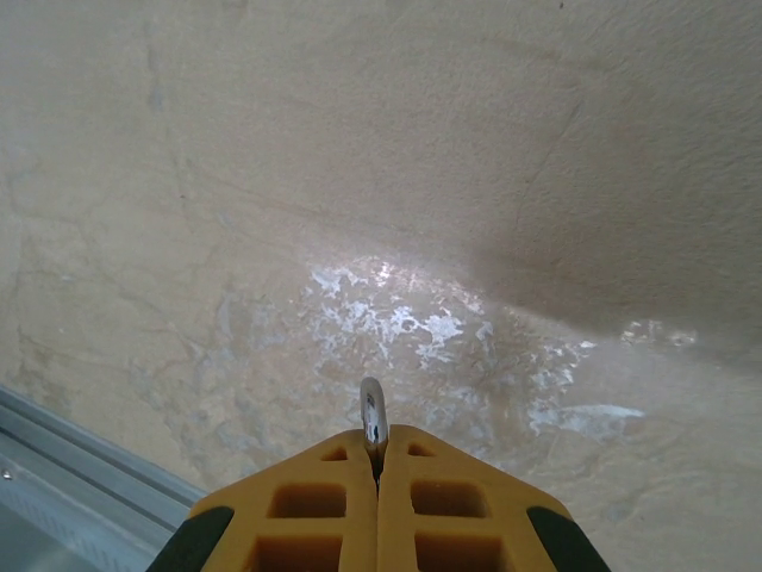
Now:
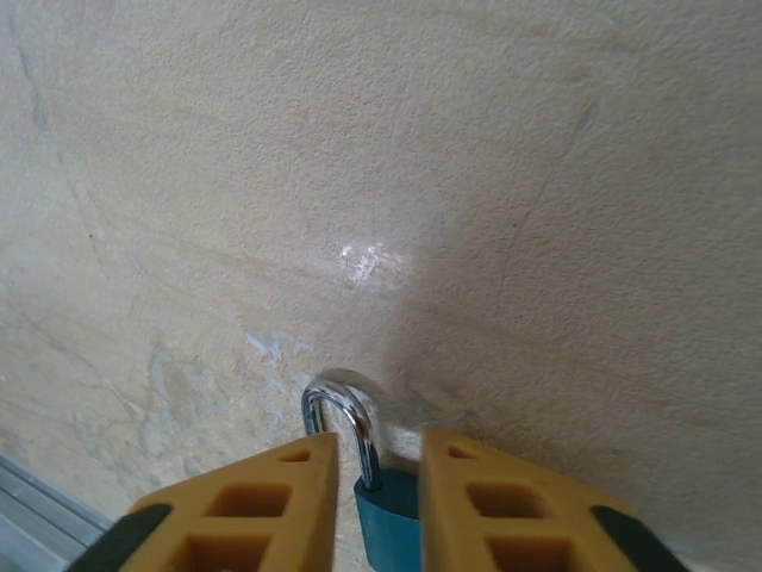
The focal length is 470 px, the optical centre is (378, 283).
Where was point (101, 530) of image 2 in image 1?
[136, 475]
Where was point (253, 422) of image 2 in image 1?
[306, 349]
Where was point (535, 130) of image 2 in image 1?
[543, 117]
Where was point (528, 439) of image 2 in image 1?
[529, 340]
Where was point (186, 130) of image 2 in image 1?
[285, 112]
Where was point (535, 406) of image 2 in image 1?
[535, 314]
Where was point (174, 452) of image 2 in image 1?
[227, 385]
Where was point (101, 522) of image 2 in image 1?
[134, 464]
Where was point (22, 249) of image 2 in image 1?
[110, 210]
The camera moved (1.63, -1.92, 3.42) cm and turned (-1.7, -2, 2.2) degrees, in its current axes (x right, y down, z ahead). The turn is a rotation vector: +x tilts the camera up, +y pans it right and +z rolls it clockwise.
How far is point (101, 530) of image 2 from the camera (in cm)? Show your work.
Same point in image 1: (136, 475)
Lens distortion: small
Corrected for the turn = (136, 475) rotated by (1.7, 2, -2.2) degrees = (166, 464)
Parallax in y = 464 - 530 = -66 px
Pixels from centre = 464 - 283 = 181 px
Depth = (focal length × move down - pixels from centre × move ahead) / parallax = (470 × (-1.92) - 181 × 3.42) / (-66) = (-902.4 - 619.02) / (-66) = -1521.42 / (-66) = 23.1 cm
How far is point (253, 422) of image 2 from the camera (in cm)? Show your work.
Same point in image 1: (306, 349)
Lens distortion: small
Corrected for the turn = (306, 349) rotated by (1.7, 2, -2.2) degrees = (325, 337)
Parallax in y = 337 - 422 = -85 px
Pixels from centre = 337 - 283 = 54 px
Depth = (focal length × move down - pixels from centre × move ahead) / parallax = (470 × (-1.92) - 54 × 3.42) / (-85) = (-902.4 - 184.68) / (-85) = -1087.08 / (-85) = 12.8 cm
